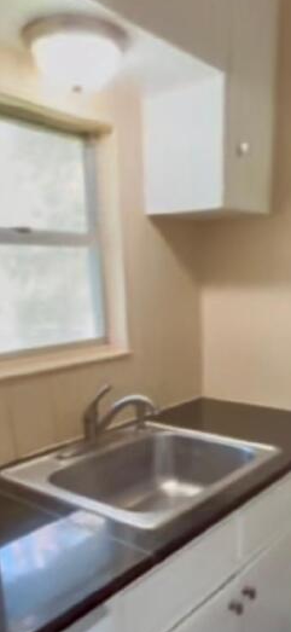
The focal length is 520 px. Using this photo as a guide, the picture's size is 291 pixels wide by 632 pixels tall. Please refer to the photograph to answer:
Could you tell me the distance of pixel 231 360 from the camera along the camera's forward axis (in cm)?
199

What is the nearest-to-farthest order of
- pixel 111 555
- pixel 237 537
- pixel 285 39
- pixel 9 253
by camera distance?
pixel 111 555 → pixel 237 537 → pixel 9 253 → pixel 285 39

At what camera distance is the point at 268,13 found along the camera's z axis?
173 centimetres

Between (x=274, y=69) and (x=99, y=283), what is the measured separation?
2.77ft

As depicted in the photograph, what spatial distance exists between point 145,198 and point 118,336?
44 cm

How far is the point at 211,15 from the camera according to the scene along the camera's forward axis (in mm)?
1431

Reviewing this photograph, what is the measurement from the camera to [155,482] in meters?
1.56

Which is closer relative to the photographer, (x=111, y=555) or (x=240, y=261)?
(x=111, y=555)

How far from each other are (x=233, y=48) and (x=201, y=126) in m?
0.19

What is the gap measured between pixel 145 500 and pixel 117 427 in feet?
0.84

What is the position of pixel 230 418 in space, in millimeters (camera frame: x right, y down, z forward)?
(289, 354, 1735)

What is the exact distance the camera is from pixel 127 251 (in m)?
1.73

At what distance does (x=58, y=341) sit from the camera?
1.61 meters

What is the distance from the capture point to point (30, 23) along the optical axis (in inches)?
48.0

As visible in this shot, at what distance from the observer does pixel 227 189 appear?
1.59 meters

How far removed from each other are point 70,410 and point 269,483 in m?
0.63

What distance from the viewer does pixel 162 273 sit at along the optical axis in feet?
6.10

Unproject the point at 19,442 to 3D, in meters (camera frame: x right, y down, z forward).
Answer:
(-0.34, 0.34, 1.36)

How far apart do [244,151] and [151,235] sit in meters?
0.38

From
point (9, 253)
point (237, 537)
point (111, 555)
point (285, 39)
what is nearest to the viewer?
point (111, 555)

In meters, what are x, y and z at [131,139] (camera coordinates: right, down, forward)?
(-0.04, -0.51, 1.73)

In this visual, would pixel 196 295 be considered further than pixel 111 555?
Yes

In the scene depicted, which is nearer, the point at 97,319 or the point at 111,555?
the point at 111,555
